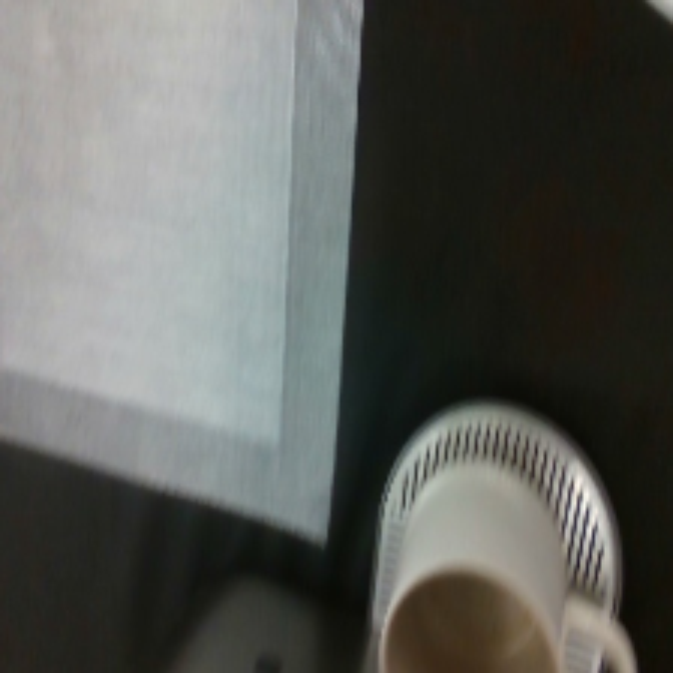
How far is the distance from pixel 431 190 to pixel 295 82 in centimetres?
9.6

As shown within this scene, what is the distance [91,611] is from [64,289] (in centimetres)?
17.7

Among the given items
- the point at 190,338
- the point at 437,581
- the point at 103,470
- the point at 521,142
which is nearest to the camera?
the point at 521,142

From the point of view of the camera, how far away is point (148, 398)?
0.54 m

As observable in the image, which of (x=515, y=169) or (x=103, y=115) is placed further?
(x=103, y=115)

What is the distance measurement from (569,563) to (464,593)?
65mm

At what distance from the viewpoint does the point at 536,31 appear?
1.368ft

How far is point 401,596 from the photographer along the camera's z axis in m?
0.38

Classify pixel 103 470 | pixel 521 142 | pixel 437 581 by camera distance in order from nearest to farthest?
pixel 521 142
pixel 437 581
pixel 103 470

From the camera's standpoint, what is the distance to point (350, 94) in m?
0.45

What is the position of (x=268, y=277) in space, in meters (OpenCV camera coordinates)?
(-0.053, -0.027, 0.493)

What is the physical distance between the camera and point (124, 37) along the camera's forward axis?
0.49 m

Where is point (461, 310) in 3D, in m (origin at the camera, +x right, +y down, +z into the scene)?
(0.071, -0.011, 0.460)

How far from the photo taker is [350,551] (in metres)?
0.52

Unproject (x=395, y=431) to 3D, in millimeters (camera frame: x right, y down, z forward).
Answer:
(32, 42, 488)

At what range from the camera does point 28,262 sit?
0.54m

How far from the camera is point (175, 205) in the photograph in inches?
19.75

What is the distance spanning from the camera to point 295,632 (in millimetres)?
489

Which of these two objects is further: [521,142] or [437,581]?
[437,581]

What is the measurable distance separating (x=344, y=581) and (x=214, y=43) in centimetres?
25.8

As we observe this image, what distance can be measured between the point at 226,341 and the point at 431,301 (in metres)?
0.15

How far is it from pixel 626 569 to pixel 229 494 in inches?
10.62

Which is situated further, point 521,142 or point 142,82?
point 142,82
